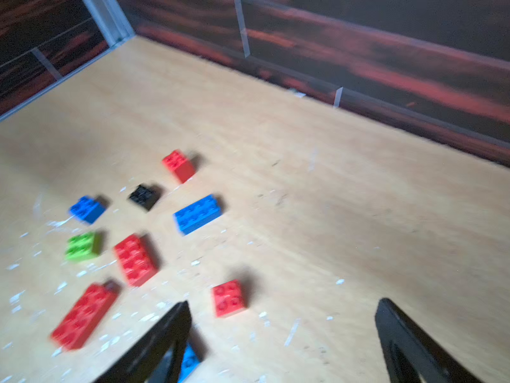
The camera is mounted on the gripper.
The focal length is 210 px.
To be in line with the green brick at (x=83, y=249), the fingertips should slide 28.0 centimetres left.
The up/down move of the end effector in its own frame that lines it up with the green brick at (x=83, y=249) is 12.0 centimetres down.
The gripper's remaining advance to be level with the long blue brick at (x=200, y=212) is 21.3 centimetres.
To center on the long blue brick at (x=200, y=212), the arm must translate left.
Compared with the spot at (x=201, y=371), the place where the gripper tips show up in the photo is higher.
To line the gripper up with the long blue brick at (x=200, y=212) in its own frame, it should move 11.9 centimetres left and 8.5 centimetres down.
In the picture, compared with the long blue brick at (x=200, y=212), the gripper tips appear lower.
